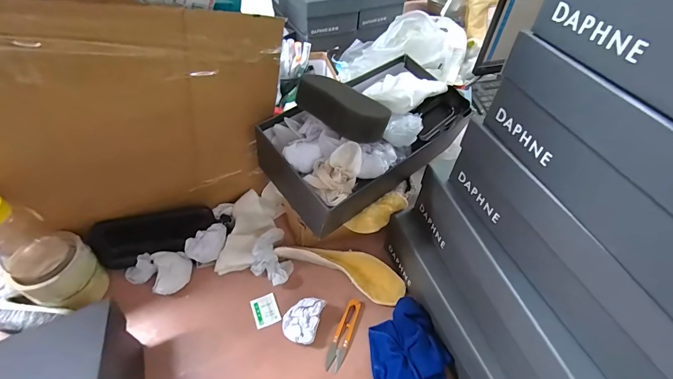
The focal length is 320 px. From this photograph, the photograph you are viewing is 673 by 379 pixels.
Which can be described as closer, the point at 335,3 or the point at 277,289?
the point at 277,289

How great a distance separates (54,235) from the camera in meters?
0.45

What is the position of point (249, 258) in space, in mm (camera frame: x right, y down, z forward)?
(-132, 104, 488)

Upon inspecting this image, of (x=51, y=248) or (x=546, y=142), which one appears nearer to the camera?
(x=546, y=142)

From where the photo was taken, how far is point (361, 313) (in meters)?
0.48

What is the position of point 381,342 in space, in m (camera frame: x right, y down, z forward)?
(0.062, 0.211, 0.444)

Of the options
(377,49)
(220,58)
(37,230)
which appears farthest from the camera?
(377,49)

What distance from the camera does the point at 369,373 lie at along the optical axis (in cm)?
43.1

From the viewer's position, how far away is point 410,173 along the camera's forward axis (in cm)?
52.1

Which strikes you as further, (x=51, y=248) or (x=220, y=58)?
(x=51, y=248)

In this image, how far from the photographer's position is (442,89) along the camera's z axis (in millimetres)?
454

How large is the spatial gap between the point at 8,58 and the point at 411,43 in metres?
0.51

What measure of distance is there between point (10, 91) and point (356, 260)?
0.46m

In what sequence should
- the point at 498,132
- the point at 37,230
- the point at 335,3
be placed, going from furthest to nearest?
the point at 335,3, the point at 37,230, the point at 498,132

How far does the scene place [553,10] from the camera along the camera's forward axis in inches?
9.58

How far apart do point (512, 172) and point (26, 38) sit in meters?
0.47

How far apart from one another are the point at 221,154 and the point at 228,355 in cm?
28.6

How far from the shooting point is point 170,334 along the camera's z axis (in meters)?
0.45

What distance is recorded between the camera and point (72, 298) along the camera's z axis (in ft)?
1.43

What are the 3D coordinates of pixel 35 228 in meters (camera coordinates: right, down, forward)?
(-0.397, 0.051, 0.424)

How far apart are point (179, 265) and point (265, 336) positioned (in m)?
0.17

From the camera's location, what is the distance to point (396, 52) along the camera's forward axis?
55.7 cm

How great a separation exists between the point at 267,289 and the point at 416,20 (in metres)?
0.57
